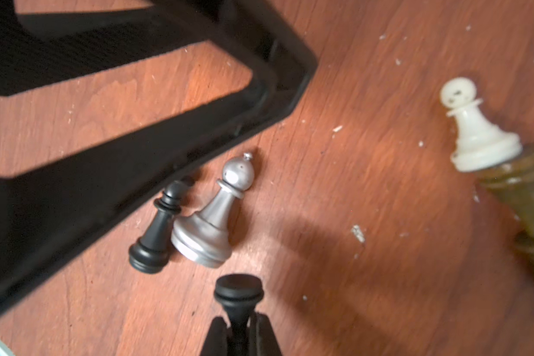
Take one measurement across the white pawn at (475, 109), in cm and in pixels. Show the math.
True size ≈ 2.4 cm
Edge pixels: (468, 78), (490, 166)
Size in the image = √((490 - 468)² + (166 - 78)²) = 91 px
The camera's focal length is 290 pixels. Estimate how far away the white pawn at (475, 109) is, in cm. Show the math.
Depth = focal length × true size / size in the image = 290 × 2.4 / 91 = 7.6 cm
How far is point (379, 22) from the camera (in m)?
0.10
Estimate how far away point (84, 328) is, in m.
0.16
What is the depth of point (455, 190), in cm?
9.2
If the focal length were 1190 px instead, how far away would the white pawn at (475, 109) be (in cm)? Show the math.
Depth = focal length × true size / size in the image = 1190 × 2.4 / 91 = 31.4 cm
